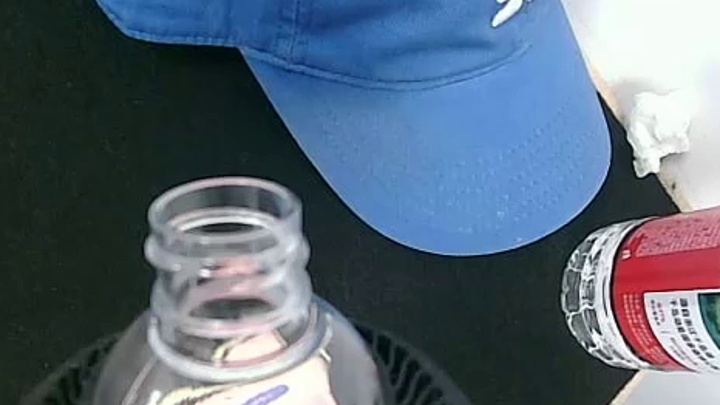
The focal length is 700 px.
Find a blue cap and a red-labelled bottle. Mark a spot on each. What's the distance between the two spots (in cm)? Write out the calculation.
Blue cap: at (346, 44), depth: about 22.2 cm
Red-labelled bottle: at (685, 286), depth: about 23.0 cm
Gap across the image: about 13.5 cm
Depth gap = 23.0 - 22.2 = 0.8 cm
Distance = sqrt(gap across the image^2 + depth gap^2) = sqrt(13.5^2 + 0.8^2) = 13.5 cm
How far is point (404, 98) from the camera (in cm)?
24.4
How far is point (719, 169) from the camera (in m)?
0.316
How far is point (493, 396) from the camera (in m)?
0.280
